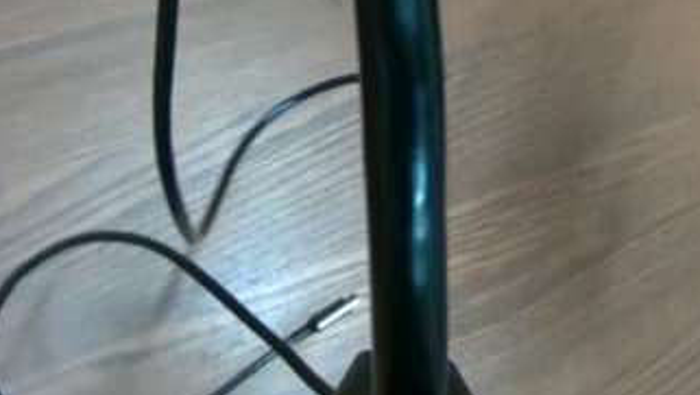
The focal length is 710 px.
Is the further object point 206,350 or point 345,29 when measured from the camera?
point 345,29

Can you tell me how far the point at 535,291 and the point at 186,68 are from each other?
306 millimetres

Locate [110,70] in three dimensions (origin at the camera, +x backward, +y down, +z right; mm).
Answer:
(-504, -89, -166)

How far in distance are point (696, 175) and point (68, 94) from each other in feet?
1.644

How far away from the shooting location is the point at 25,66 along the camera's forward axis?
19.40 inches

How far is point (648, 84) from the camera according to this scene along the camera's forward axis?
0.597m

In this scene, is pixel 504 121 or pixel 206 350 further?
pixel 504 121

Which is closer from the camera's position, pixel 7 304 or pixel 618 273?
pixel 7 304

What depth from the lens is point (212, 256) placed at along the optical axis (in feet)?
1.617

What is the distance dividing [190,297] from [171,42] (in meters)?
0.182

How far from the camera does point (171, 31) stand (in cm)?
51.8

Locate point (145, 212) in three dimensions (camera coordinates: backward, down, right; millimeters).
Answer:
(-490, 9, -135)

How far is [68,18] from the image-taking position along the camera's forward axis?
505 millimetres

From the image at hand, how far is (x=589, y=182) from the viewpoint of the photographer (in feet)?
1.852

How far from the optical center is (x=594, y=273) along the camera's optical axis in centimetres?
54.9

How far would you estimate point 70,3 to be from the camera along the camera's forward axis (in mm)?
508

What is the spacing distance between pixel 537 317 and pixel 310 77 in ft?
0.814
